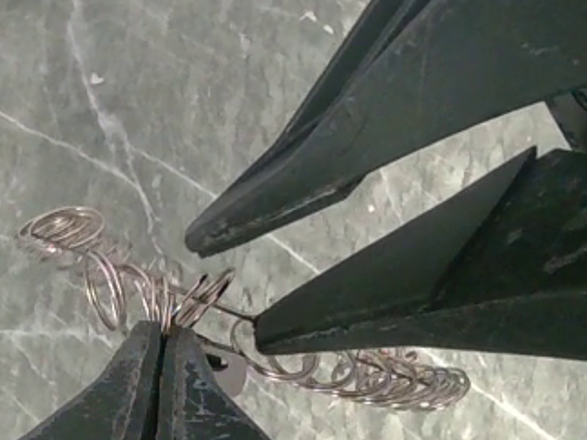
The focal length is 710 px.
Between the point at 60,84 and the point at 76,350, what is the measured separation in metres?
0.18

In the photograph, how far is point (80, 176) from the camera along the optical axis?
0.46 meters

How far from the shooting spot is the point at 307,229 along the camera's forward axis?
0.43 meters

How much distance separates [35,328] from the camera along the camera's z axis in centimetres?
44.7

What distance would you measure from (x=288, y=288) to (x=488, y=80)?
338 millimetres

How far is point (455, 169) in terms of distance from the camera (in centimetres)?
42.8

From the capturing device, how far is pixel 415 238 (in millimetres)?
148

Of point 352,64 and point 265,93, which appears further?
point 265,93

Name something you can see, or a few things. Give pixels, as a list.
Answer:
- keyring [390, 377]

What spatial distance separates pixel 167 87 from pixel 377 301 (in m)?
0.36

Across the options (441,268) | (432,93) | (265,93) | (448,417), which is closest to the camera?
(432,93)

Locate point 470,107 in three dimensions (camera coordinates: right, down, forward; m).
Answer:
(0.023, -0.015, 0.100)

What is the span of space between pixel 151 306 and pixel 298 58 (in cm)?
32.9

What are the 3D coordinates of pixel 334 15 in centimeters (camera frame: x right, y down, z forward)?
(2.4, -12.8, 45.8)

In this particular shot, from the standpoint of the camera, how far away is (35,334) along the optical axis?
1.463 feet

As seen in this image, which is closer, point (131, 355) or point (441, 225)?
point (131, 355)

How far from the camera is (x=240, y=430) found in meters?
0.09

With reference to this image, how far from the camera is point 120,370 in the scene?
10.9 cm
